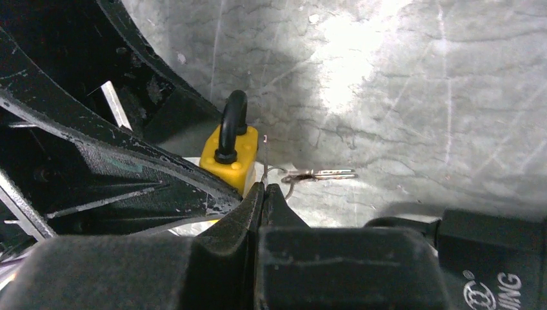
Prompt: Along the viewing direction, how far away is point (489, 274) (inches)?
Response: 4

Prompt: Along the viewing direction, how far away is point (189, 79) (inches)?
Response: 7

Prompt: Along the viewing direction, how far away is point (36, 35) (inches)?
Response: 4

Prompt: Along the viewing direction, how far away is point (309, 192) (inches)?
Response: 7

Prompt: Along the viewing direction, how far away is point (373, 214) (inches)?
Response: 6

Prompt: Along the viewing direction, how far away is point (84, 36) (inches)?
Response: 5

